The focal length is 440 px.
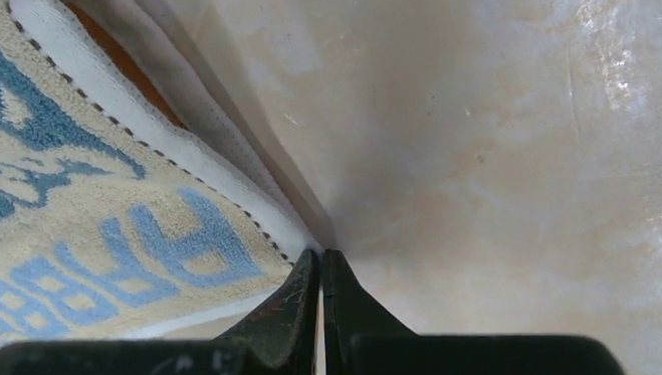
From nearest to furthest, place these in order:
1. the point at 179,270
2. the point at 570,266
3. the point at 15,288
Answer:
the point at 570,266, the point at 179,270, the point at 15,288

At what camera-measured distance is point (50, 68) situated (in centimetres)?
12.1

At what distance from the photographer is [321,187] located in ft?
0.461

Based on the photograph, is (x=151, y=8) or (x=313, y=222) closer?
(x=151, y=8)

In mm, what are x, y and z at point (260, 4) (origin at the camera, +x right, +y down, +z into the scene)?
(-19, -48, 116)

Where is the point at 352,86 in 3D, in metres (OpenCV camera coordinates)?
(0.006, -0.028, 0.121)

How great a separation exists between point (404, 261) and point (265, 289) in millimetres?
53

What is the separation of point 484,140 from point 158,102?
0.095 meters

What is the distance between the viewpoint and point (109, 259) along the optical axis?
0.570ft

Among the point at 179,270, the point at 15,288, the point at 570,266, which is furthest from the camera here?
the point at 15,288

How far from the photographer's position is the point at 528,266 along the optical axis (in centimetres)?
13.7

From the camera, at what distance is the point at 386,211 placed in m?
0.139

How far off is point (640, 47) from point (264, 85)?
95 mm

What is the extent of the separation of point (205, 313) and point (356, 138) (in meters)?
0.102

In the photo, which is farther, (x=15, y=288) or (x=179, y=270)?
(x=15, y=288)

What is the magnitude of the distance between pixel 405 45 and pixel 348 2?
18mm

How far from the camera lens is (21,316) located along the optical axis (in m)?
0.212

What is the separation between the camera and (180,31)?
0.125 m

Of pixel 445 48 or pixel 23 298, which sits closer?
pixel 445 48

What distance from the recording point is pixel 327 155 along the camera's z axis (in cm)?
13.4

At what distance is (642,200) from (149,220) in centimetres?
15.7

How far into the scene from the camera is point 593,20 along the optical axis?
0.099m

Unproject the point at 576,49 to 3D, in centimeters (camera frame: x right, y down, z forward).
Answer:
(5.8, -3.3, 10.3)
